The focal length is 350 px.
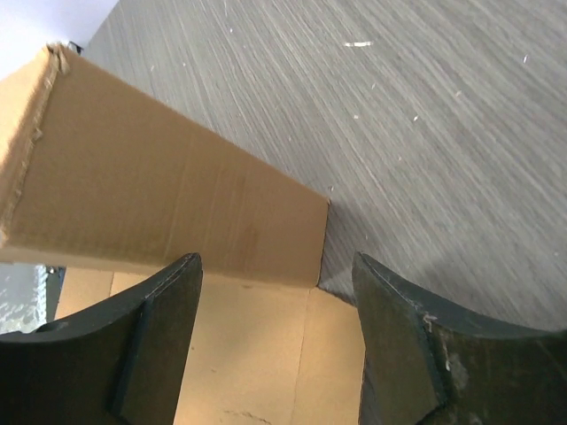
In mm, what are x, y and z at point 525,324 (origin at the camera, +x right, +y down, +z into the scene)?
(119, 52, 166)

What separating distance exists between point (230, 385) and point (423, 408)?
212mm

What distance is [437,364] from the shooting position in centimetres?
7.0

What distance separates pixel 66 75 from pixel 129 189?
41 millimetres

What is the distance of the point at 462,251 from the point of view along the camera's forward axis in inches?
7.45

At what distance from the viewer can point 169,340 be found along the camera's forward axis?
0.355 feet

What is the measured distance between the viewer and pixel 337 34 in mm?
275

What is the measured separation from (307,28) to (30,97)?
0.249 metres

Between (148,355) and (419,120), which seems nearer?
(148,355)

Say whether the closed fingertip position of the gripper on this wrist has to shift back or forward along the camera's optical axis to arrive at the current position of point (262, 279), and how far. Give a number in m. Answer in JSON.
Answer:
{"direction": "forward", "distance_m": 0.040}

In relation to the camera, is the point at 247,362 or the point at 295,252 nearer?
the point at 295,252

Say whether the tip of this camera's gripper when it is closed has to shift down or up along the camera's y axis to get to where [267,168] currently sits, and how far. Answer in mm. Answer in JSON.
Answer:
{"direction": "up", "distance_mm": 44}

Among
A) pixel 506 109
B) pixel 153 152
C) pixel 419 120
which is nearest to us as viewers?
pixel 153 152

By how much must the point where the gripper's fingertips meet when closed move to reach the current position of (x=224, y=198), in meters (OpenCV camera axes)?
(-0.023, -0.026, 0.015)

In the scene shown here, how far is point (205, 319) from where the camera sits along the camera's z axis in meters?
0.289

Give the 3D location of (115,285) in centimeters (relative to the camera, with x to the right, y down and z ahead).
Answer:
(-17.4, 7.4, 36.9)

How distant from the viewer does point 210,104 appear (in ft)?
1.151

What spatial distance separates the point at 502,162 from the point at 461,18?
0.334 ft

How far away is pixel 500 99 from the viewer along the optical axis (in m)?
0.194

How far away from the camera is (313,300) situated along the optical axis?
23.5cm

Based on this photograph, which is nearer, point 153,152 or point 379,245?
point 153,152

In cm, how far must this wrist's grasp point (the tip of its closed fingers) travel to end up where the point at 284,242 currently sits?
5.4

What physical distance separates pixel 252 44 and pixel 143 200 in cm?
25.9

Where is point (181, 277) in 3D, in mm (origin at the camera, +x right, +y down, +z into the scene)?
(-34, 21, 122)

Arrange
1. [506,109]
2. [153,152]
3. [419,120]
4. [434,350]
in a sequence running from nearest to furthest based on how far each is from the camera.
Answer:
[434,350] < [153,152] < [506,109] < [419,120]

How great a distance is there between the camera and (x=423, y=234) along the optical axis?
203 mm

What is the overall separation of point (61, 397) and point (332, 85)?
257mm
